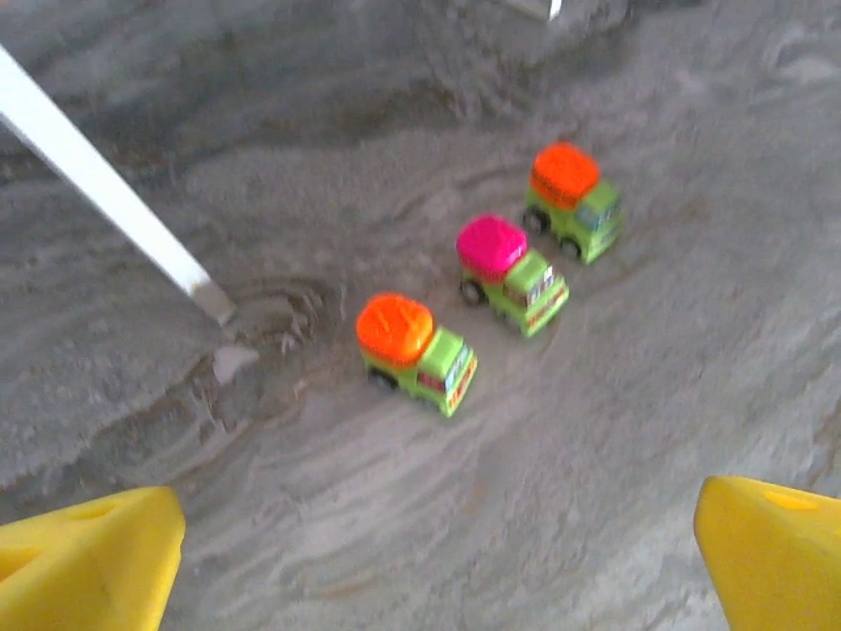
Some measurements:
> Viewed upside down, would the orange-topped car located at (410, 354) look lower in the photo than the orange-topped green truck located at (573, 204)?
No.
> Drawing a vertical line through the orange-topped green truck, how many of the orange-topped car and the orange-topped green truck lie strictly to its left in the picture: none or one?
One.
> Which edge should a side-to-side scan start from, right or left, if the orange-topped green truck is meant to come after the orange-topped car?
Left.
